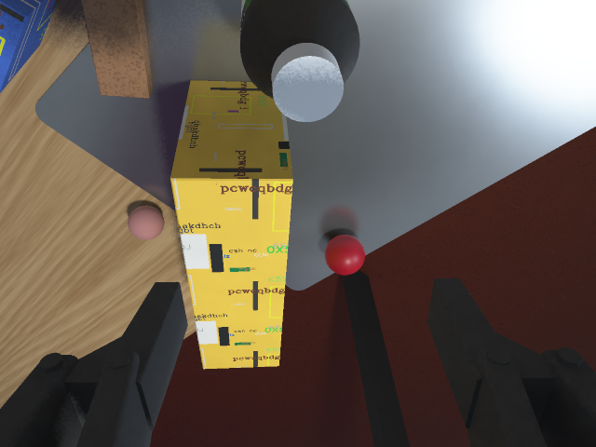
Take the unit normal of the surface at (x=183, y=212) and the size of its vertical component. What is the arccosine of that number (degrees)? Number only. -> 0
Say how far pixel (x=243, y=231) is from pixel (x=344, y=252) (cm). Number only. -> 17
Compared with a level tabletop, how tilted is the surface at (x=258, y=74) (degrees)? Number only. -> 59
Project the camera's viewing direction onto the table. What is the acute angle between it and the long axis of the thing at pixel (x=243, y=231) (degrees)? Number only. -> 8
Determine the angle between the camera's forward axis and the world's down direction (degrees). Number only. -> 45
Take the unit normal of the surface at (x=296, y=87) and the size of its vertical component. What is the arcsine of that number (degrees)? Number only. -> 90
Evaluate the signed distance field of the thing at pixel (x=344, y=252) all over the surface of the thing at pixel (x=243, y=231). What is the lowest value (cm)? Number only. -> 5
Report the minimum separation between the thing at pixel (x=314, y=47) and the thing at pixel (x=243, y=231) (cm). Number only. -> 3
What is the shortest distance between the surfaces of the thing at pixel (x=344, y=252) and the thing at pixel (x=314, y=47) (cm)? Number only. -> 19
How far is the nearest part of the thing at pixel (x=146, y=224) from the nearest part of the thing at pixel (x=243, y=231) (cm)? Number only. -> 4
